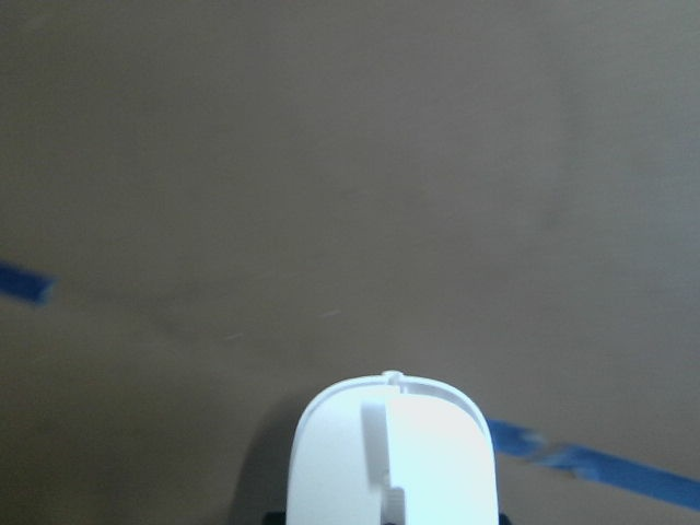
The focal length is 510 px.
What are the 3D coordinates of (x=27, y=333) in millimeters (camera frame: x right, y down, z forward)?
(-105, 22, 165)

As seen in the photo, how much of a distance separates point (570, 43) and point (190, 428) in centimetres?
16.6

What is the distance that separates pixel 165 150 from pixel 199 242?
30 mm

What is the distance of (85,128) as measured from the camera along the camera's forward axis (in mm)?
155

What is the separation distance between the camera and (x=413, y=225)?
0.507 feet

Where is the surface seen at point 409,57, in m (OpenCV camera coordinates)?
(0.017, -0.060, 0.148)

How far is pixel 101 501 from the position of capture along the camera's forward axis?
0.172 metres

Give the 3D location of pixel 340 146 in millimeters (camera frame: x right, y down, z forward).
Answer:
(-3, -36, 152)

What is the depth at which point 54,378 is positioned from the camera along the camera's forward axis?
6.55 inches

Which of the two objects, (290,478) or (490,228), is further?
(490,228)

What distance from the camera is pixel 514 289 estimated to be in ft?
0.511

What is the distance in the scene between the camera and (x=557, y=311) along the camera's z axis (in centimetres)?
15.6

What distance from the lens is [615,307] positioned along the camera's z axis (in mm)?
155

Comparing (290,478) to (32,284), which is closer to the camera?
(290,478)

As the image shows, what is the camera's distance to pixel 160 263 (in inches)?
6.28

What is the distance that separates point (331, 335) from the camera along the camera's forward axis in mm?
160

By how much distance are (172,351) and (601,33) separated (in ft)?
0.526

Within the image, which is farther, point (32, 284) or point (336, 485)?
point (32, 284)

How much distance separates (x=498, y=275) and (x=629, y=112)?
0.197ft

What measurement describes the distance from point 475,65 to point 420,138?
2.6 centimetres

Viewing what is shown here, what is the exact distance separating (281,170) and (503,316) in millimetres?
82
